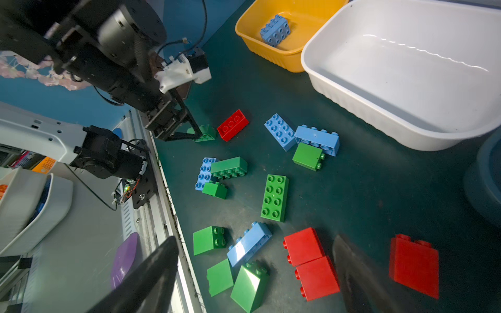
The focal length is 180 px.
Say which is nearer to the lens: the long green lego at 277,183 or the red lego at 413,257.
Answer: the red lego
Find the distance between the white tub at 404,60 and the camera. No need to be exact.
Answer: 11 inches
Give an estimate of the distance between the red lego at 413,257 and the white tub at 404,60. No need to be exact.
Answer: 11 inches
